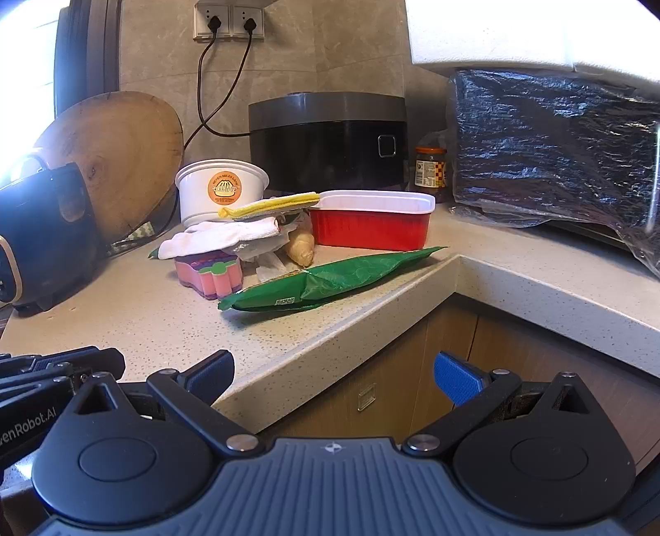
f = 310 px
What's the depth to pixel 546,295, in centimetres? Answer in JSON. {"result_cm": 28.2}
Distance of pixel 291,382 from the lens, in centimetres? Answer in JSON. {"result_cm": 21.6}
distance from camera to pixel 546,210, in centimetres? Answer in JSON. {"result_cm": 37.4}
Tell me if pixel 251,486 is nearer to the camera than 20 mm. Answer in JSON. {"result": false}
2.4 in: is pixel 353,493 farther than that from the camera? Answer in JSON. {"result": false}
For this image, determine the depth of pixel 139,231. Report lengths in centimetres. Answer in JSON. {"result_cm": 47.5}
